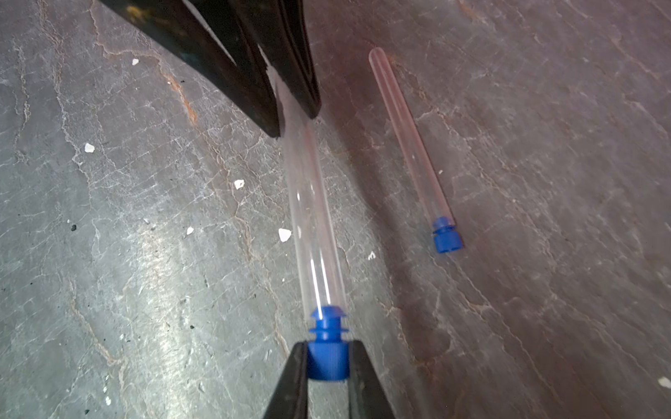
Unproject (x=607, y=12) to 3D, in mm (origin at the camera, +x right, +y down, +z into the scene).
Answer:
(263, -178, 277)

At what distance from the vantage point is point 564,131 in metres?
0.228

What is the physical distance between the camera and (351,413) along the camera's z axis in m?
0.086

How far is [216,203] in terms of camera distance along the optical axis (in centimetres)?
19.1

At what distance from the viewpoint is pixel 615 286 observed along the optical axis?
190 mm

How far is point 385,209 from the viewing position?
0.648 ft

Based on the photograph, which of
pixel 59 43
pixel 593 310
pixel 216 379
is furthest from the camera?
pixel 59 43

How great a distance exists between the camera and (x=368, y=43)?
0.247 metres

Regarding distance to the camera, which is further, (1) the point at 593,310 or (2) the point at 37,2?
(2) the point at 37,2

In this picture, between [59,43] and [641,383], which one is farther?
[59,43]

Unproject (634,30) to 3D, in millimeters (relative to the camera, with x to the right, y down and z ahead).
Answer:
(281, -158, 270)

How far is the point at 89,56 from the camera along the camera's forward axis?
0.224 metres

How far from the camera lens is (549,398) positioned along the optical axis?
0.546ft

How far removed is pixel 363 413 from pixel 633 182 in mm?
269

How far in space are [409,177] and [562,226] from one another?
0.358ft

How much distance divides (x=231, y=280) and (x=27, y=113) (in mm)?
208

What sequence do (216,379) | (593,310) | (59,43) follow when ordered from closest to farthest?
1. (216,379)
2. (593,310)
3. (59,43)

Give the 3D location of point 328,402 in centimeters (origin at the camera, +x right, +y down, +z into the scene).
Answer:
(-0.4, 10.1, 15.8)

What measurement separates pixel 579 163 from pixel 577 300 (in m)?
0.098

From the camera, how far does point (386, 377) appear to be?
0.164 metres

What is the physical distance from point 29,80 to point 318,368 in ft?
1.018

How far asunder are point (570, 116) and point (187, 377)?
1.078 feet

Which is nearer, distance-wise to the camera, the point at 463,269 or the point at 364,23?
the point at 463,269
